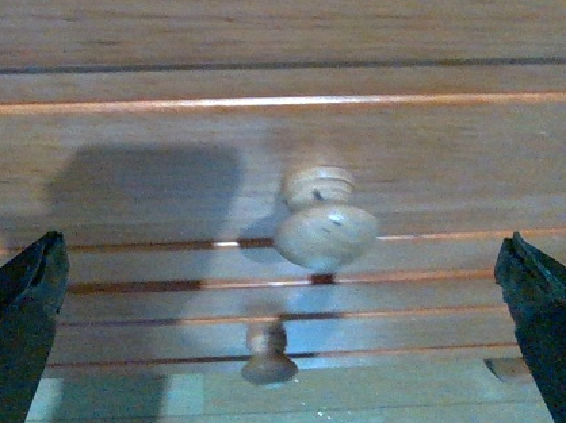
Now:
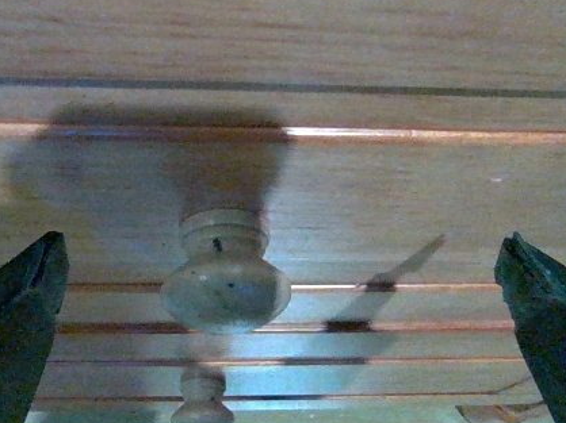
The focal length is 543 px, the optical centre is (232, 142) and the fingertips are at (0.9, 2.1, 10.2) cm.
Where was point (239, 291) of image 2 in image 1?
[345, 228]
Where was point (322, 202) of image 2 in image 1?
[402, 157]
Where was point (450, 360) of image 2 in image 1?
[495, 308]
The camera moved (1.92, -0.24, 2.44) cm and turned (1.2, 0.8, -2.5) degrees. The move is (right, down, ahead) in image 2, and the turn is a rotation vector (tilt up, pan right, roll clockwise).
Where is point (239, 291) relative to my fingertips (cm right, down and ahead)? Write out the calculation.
Same point in image 1: (345, 228)
Lens distortion: small
Without the rotation = (345, 228) rotated by (-1.2, -0.8, 2.5) degrees = (333, 244)
Disparity in x = 333 - 239 = 94 px
Pixels from centre = 333 - 232 = 101 px
Depth = (focal length * move right - pixels from centre * move ahead) / disparity = (543 * 1.92 - 101 * 2.44) / 94 = (1042.56 - 246.44) / 94 = 796.12 / 94 = 8.5 cm
Right of the camera = (x - centre x) * depth / focal length = (239 - 232) * 8.5 / 543 = 0.1 cm
Down from the camera = (y - centre y) * depth / focal length = (291 - 142) * 8.5 / 543 = 2.3 cm
From the fingertips = (right, down, depth) - fingertips = (0.1, 2.3, 8.5) - (0.9, 2.1, 10.2) = (-0.8, 0.2, -1.7) cm
Is that point where the fingertips would close? yes
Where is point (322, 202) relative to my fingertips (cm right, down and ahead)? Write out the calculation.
Same point in image 1: (402, 157)
Lens distortion: small
Without the rotation = (402, 157) rotated by (-1.2, -0.8, 2.5) degrees = (393, 176)
Disparity in x = 393 - 322 = 71 px
Pixels from centre = 393 - 232 = 161 px
Depth = (focal length * move right - pixels from centre * move ahead) / disparity = (543 * 1.92 - 161 * 2.44) / 71 = (1042.56 - 392.84) / 71 = 649.72 / 71 = 9.2 cm
Right of the camera = (x - centre x) * depth / focal length = (322 - 232) * 9.2 / 543 = 1.5 cm
Down from the camera = (y - centre y) * depth / focal length = (202 - 142) * 9.2 / 543 = 1.0 cm
From the fingertips = (right, down, depth) - fingertips = (1.5, 1.0, 9.2) - (0.9, 2.1, 10.2) = (0.6, -1.1, -1.0) cm
Is that point where the fingertips would close? maybe
